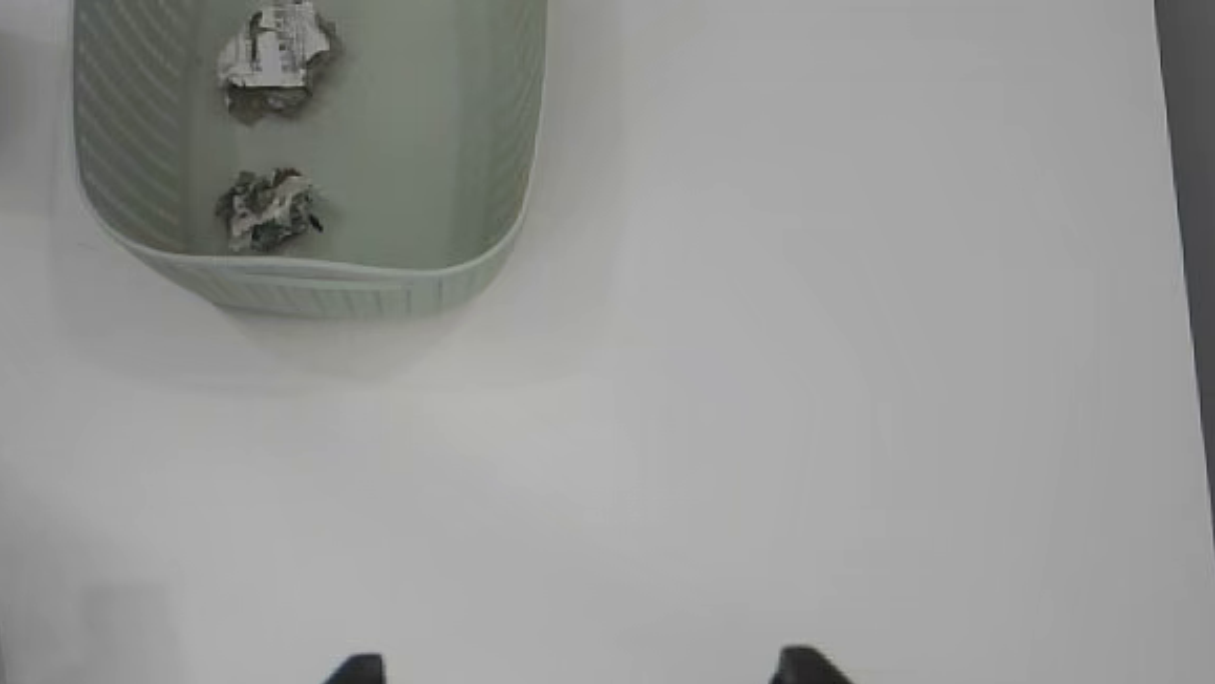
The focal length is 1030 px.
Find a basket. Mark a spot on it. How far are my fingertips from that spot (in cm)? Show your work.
Where the fingertips would meet: pixel (575, 679), depth ≈ 12.1 cm
Basket: pixel (416, 131), depth ≈ 44.6 cm
Ahead = object depth − fingertip depth = 44.6 − 12.1 = 32.5 cm
Right of the fingertips ≈ -7.2 cm
Down from the fingertips ≈ -16.9 cm
Total distance = √(ahead² + right² + down²) = √(32.5² + (-7.2)² + (-16.9)²) = 37.3 cm
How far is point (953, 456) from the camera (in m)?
0.451
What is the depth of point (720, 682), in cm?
42.4
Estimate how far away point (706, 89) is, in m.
0.464
